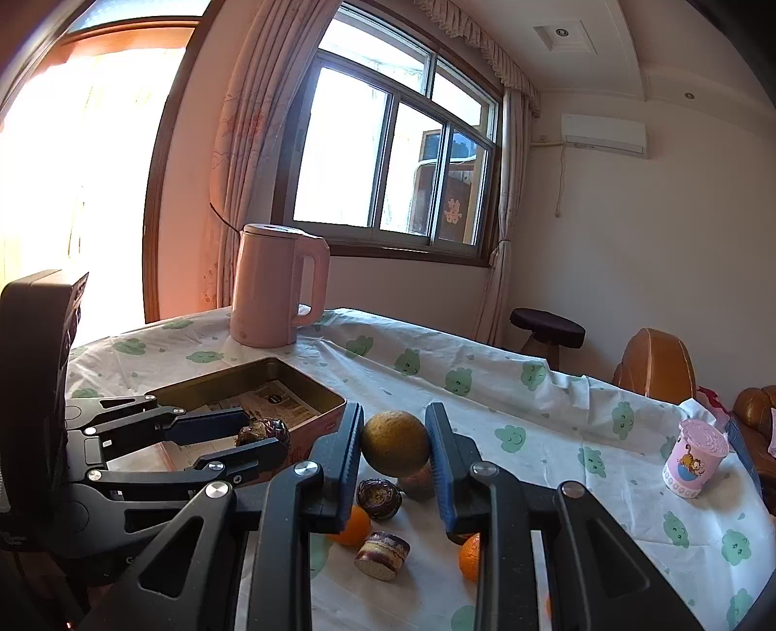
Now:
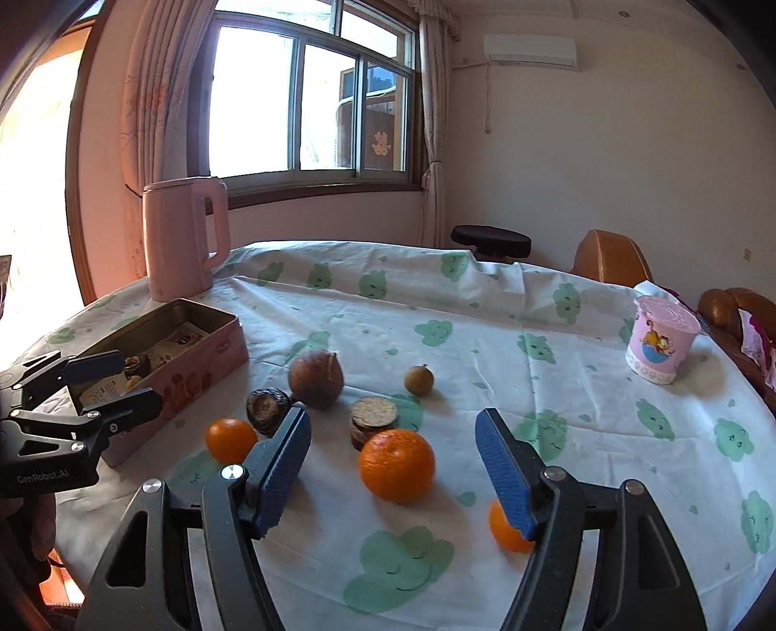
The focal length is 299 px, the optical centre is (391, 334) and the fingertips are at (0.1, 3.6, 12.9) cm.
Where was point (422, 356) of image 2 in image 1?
[501, 461]
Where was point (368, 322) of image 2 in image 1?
[454, 419]
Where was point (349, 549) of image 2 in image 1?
[442, 618]
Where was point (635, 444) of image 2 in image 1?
[657, 550]
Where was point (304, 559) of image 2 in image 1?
[405, 624]
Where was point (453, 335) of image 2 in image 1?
[526, 443]
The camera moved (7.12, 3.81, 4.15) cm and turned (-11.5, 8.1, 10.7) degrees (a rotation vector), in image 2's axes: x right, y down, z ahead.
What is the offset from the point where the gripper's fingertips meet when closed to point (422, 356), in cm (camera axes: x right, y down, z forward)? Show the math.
Match in image 1: (501, 461)
Lens distortion: too large to triangulate
Depth by eye ≈ 30.5 cm
Right of the camera = (x - centre x) · depth / focal length = (422 - 391) · 30.5 / 299 = 3.2 cm
Down from the camera = (y - centre y) · depth / focal length = (356 - 334) · 30.5 / 299 = 2.2 cm
Offset = (right, down, depth) - fingertips = (3.2, 2.2, 30.5) - (0.1, 3.6, 12.9) = (3.1, -1.4, 17.6) cm
Between the fingers? no
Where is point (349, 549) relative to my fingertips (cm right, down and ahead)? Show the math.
Match in image 1: (442, 618)
Lens distortion: too large to triangulate
Depth by eye ≈ 13.4 cm
Right of the camera ≈ -2.4 cm
Down from the camera ≈ 12.1 cm
Offset = (right, down, depth) - fingertips = (-2.4, 12.1, 13.4) - (0.1, 3.6, 12.9) = (-2.5, 8.5, 0.5) cm
Between the fingers? no
